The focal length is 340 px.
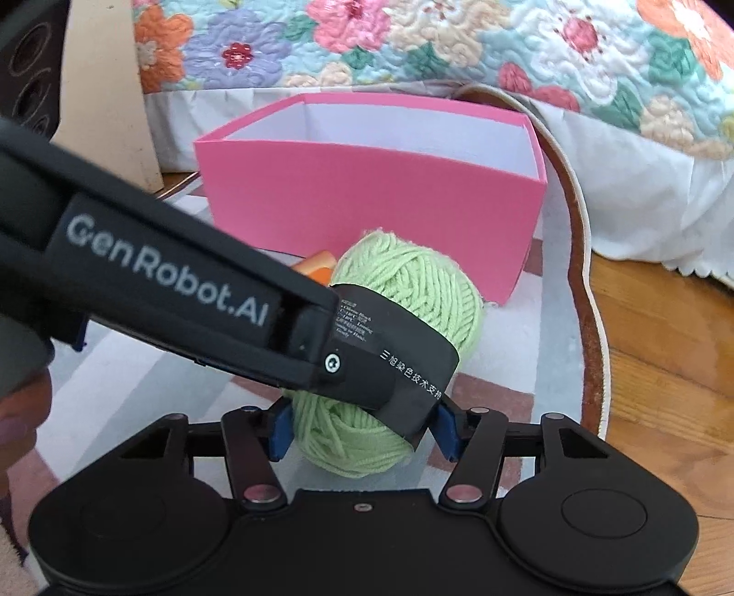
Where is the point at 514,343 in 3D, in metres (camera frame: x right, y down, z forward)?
(0.110, 0.019, 0.233)

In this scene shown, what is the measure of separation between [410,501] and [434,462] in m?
0.130

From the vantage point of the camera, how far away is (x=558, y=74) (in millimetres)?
241

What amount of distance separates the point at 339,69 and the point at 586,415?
0.494m

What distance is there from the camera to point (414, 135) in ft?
1.181

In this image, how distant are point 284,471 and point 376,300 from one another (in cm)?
11.4

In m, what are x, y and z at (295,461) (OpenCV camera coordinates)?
(-0.038, 0.079, 0.172)

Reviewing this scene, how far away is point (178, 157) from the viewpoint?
445 mm

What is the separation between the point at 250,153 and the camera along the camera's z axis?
0.753ft

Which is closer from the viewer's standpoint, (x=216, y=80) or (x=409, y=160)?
(x=409, y=160)

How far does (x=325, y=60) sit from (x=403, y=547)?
0.525m

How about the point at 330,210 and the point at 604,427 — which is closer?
the point at 604,427

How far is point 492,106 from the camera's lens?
338mm

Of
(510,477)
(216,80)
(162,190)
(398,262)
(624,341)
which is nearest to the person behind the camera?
(398,262)

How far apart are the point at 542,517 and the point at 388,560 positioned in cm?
2.7

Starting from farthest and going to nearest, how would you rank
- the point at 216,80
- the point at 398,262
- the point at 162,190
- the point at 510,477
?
1. the point at 162,190
2. the point at 216,80
3. the point at 510,477
4. the point at 398,262

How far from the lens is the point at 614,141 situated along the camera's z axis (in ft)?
0.800

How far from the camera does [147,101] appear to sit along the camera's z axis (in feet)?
1.276

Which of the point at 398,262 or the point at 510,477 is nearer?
the point at 398,262

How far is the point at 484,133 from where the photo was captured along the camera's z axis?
0.327m

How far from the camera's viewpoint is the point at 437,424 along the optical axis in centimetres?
11.6

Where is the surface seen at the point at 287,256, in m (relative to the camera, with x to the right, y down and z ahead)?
(-0.068, -0.054, 0.295)

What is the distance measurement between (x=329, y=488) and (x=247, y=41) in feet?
1.774
